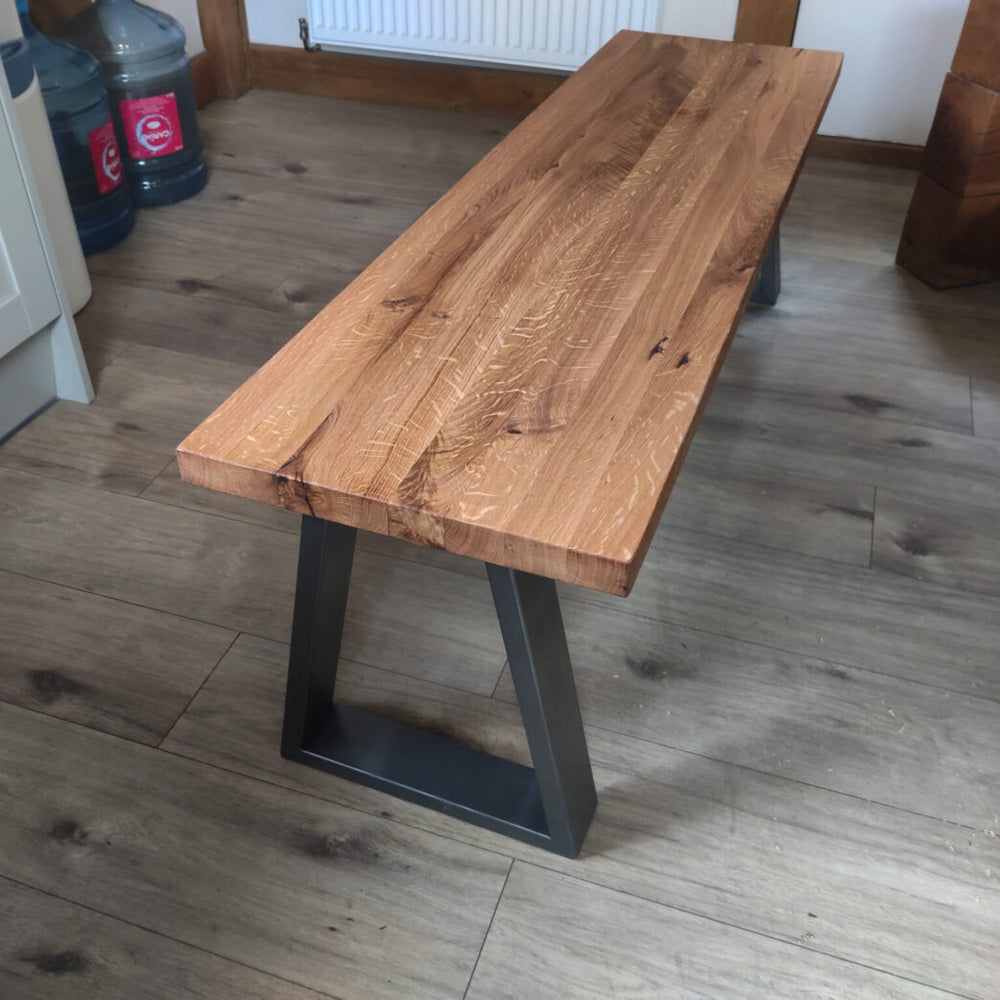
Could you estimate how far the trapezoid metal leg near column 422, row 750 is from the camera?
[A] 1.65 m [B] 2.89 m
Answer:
A
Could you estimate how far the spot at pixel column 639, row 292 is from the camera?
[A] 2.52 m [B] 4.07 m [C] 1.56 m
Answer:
C
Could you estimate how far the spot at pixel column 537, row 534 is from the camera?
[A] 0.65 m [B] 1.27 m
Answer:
B
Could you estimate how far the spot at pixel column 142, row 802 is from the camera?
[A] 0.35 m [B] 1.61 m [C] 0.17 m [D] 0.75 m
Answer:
B
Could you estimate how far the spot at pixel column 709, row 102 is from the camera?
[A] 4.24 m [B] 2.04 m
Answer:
B
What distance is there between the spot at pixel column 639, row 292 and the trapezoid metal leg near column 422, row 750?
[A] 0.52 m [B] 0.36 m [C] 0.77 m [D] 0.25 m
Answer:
A
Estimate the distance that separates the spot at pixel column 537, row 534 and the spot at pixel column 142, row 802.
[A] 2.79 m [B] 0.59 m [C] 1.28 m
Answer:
B
